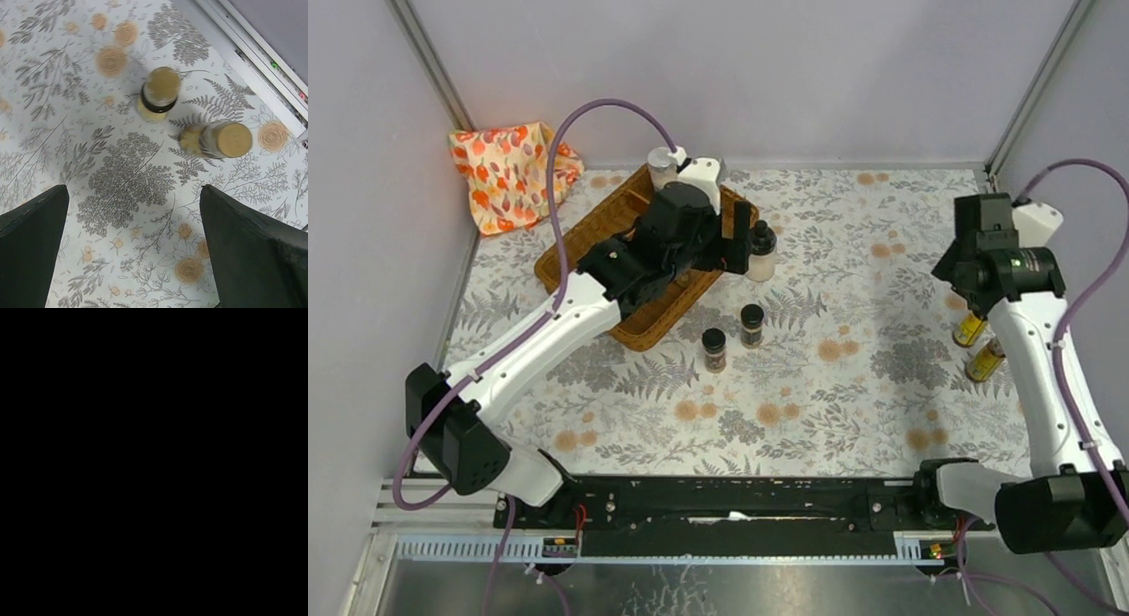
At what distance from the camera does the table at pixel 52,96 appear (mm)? roughly 364mm
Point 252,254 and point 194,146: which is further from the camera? point 194,146
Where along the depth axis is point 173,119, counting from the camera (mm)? roughly 376mm
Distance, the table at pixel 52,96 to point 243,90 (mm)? roughly 255mm
